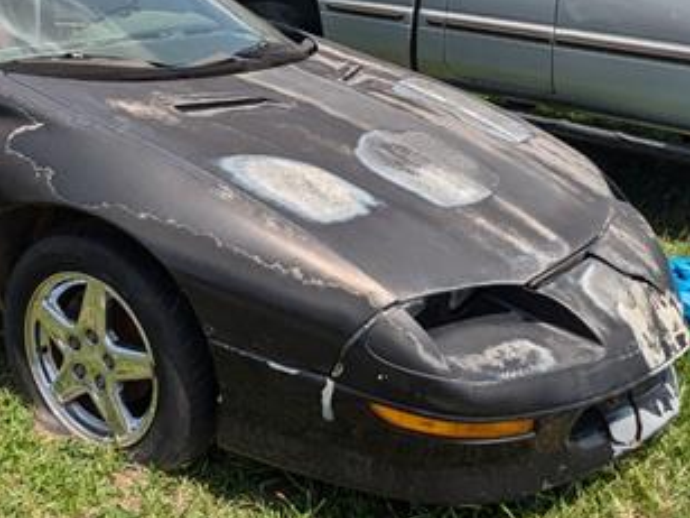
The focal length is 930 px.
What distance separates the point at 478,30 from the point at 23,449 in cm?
316

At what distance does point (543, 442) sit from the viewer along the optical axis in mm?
2260

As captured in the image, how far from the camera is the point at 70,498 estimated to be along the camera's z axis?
2353 mm

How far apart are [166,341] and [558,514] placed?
42.6 inches

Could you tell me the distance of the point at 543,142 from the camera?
3.20m

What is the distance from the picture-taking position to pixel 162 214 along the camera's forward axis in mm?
2201

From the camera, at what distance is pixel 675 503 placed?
2632mm

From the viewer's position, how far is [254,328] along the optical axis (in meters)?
2.12

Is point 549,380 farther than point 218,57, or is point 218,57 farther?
point 218,57

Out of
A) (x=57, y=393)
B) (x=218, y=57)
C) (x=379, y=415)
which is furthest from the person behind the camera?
(x=218, y=57)

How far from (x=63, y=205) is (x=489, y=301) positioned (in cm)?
108

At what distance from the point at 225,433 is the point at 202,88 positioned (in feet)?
3.49

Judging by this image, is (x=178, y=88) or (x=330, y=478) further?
(x=178, y=88)

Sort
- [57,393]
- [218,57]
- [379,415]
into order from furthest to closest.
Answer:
[218,57]
[57,393]
[379,415]

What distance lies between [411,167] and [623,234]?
0.66 metres

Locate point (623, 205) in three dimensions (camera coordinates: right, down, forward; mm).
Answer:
(852, -174, 3027)

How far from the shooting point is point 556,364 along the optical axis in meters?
2.23

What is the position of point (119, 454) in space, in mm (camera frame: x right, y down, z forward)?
(-597, 516, 2465)

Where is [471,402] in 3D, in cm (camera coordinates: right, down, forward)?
(26, 30, 210)

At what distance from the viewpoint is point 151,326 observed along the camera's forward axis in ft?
7.37

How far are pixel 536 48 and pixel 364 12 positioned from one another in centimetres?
95

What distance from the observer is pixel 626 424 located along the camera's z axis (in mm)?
2419

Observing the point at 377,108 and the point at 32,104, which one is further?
the point at 377,108
